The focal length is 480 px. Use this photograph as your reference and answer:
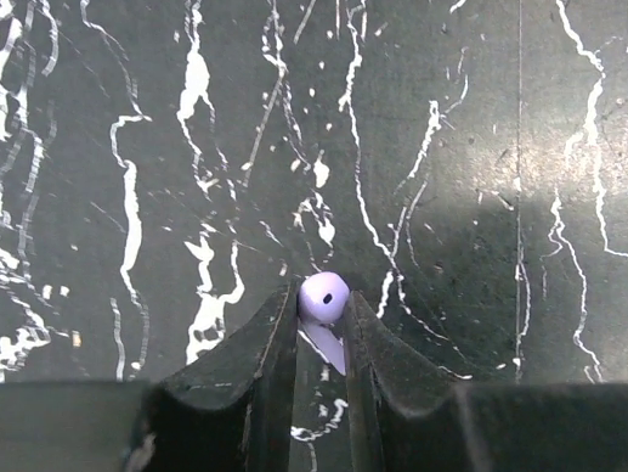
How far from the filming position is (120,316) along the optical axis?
0.724ft

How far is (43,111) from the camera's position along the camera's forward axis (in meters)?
0.233

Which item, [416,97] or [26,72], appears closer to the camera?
[416,97]

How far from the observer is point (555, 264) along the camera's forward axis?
5.97 inches

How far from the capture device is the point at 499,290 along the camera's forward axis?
15.8 cm

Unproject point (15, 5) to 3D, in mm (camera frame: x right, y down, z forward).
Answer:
(-147, -114, 237)

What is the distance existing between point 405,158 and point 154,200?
0.363 ft

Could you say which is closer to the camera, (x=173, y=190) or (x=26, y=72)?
(x=173, y=190)

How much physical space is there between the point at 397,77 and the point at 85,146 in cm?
14.8

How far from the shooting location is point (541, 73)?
0.495 ft

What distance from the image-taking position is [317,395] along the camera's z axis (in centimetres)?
18.5

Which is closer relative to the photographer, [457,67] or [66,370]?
[457,67]

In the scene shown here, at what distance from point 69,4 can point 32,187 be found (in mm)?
89

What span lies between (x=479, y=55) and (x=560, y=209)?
0.189 ft

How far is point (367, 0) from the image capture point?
6.73 inches

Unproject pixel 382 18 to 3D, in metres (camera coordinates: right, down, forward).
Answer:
(0.024, -0.077, 0.169)

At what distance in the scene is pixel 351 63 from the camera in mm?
174

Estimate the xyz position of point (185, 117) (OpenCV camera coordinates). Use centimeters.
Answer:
(-5.4, -5.0, 20.2)

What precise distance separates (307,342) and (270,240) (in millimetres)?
43

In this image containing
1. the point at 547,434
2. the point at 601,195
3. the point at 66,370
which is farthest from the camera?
the point at 66,370

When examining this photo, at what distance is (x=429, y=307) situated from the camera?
168 millimetres

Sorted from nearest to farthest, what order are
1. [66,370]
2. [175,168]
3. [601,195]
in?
[601,195]
[175,168]
[66,370]

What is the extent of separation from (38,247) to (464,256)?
204 mm
